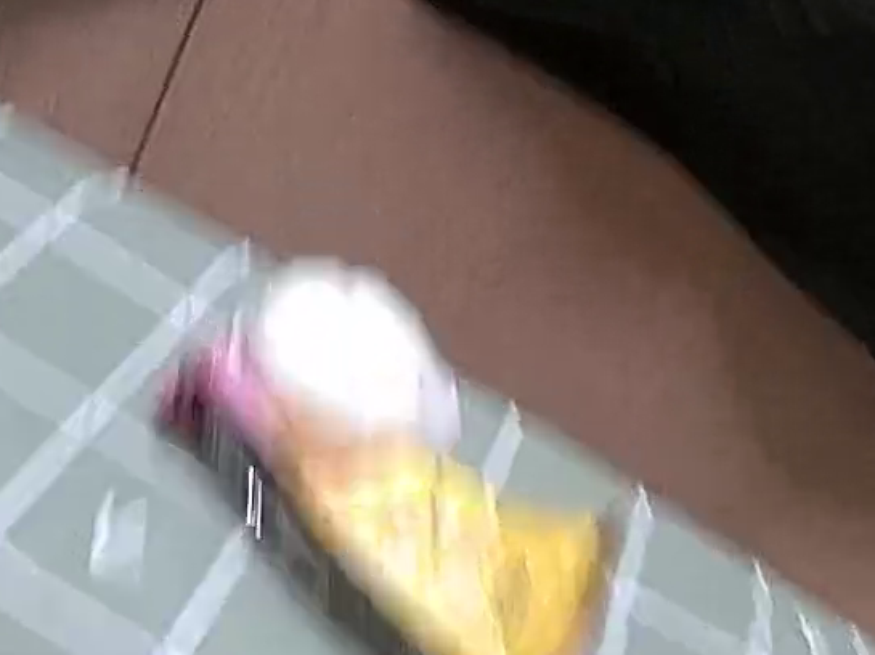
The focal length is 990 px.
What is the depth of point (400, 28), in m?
0.25
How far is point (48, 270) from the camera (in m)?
0.25
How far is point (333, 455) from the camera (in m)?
0.21
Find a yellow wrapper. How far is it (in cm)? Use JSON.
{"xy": [495, 588], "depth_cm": 20.0}
